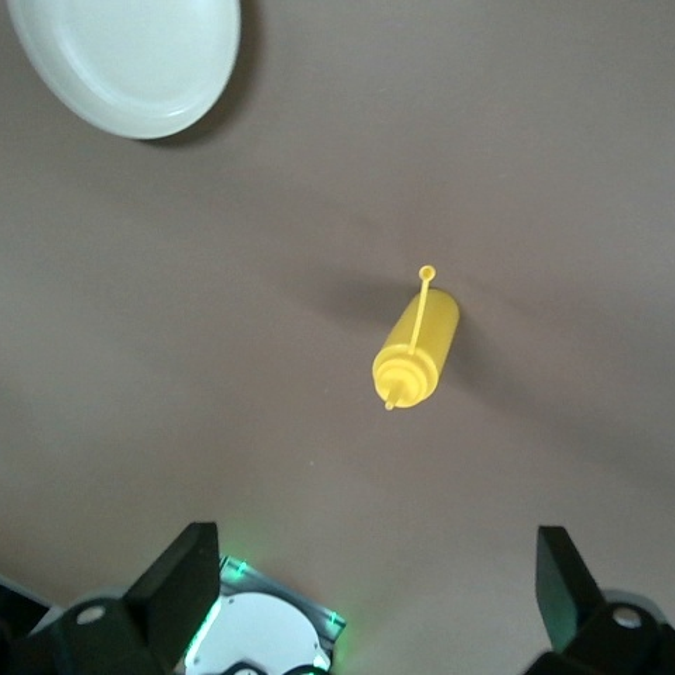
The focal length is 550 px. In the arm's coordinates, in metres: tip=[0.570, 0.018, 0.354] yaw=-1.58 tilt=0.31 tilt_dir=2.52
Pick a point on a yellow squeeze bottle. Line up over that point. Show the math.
Yellow squeeze bottle: pixel (407, 369)
Going straight down, the gripper lands at: (473, 264)
Error right in the image ≈ -0.034 m
Error up in the image ≈ -0.039 m
Image right, in the arm's axes = (cos(yaw), sin(yaw)) = (cos(-1.58), sin(-1.58)) = (-0.009, -1.000)
Image up, in the arm's axes = (-sin(yaw), cos(yaw)) = (1.000, -0.009)
Move = error right * image right + error up * image up = -0.034 * (-0.009, -1.000) + (-0.039) * (1.000, -0.009) = (-0.039, 0.034) m
Target = tip + move = (0.570, 0.018) + (-0.039, 0.034) = (0.531, 0.052) m
Distance to move = sqrt((-0.039)^2 + 0.034^2) = 0.052 m
Lined up before moving (within 0.02 m)? 0.052 >= 0.02, so no
